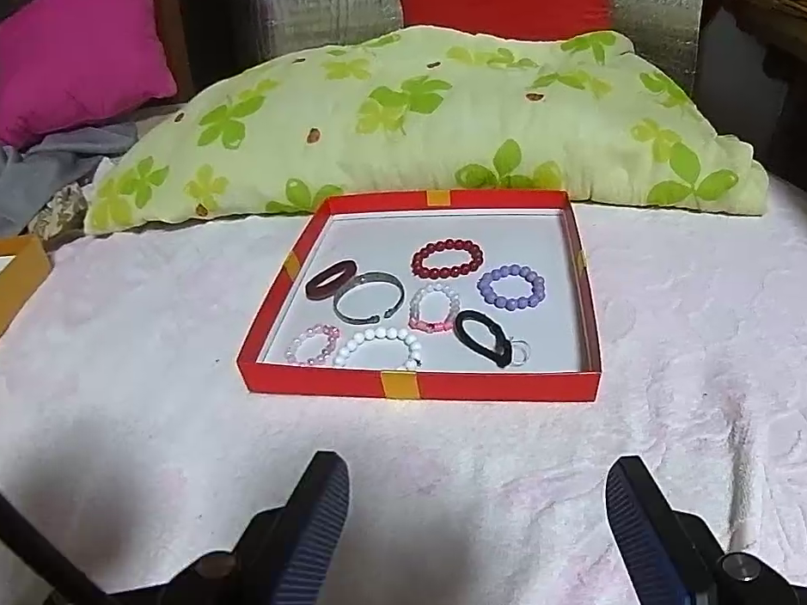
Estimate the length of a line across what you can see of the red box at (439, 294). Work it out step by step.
True size ~ 28.1 cm
Edge pixels: (268, 292), (590, 296)
Apparent size = sqrt((590 - 268)**2 + (296 - 292)**2) = 322 px
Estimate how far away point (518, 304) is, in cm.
44.2
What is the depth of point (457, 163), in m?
0.558
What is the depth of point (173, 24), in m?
0.819
